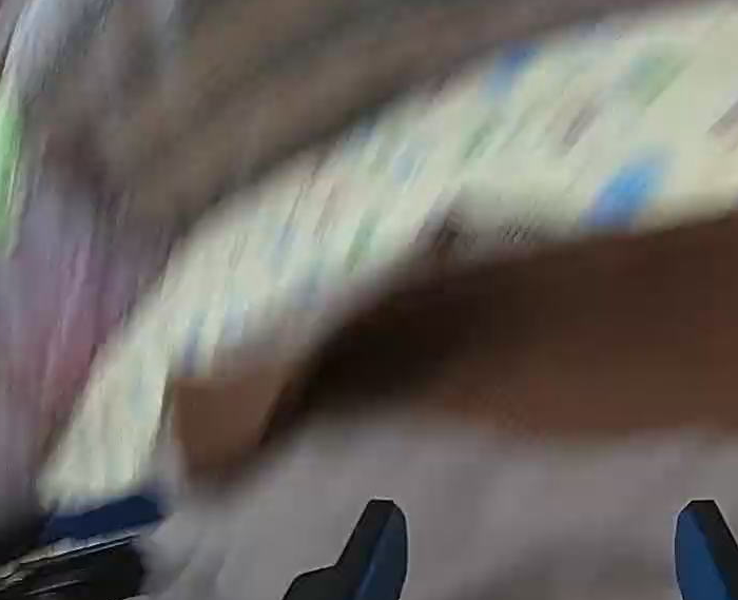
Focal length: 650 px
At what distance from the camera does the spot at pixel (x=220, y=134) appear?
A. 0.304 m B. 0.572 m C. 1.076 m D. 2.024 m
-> B
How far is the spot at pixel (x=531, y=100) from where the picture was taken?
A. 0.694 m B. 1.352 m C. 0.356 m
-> C
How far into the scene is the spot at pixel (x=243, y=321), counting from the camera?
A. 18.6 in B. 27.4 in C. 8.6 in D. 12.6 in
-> A
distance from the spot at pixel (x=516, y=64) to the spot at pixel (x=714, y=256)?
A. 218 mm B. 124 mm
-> A
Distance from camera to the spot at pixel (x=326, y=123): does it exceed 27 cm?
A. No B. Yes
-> B
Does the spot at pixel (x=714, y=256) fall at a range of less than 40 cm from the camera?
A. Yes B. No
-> A
